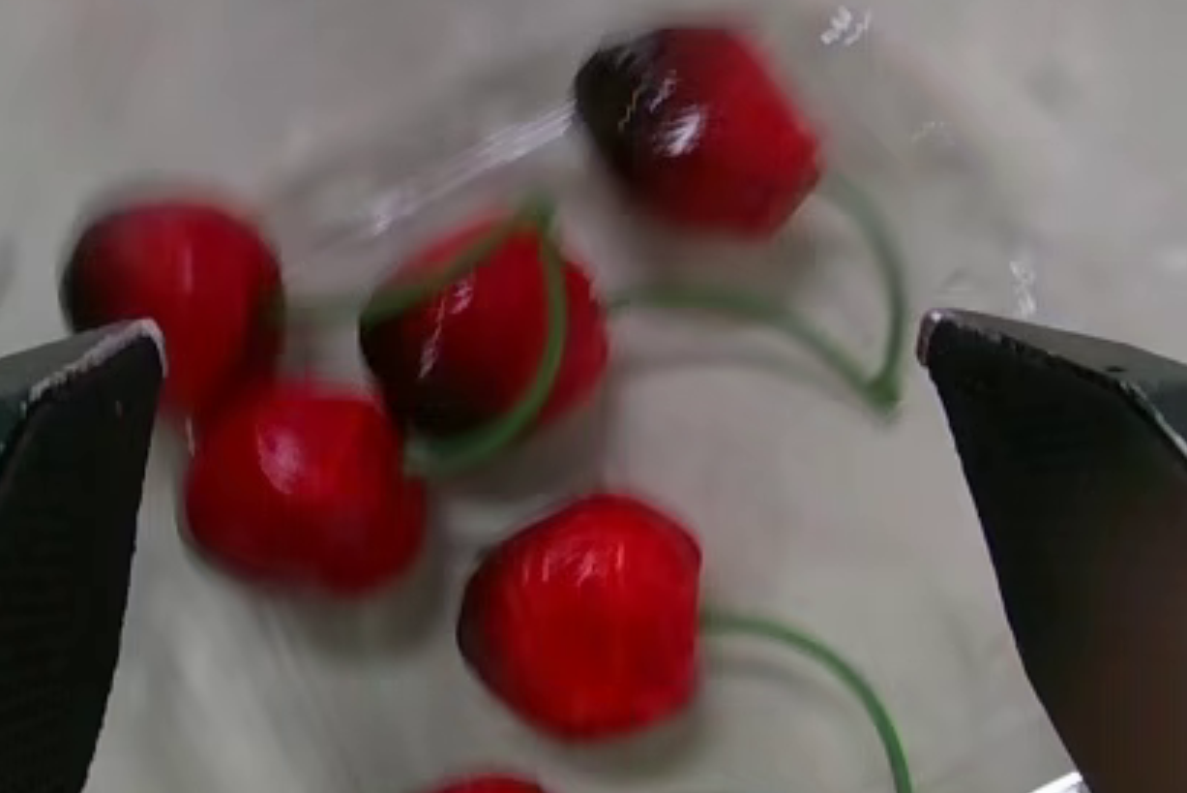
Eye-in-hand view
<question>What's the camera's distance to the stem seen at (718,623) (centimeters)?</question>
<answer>It's about 15.0 cm away.</answer>
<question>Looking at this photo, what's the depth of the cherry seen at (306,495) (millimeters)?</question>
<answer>Approximately 138 mm.</answer>
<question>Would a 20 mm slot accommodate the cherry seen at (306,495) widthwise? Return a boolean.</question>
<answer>False</answer>
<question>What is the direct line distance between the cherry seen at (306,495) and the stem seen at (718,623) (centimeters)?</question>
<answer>5.8 cm</answer>
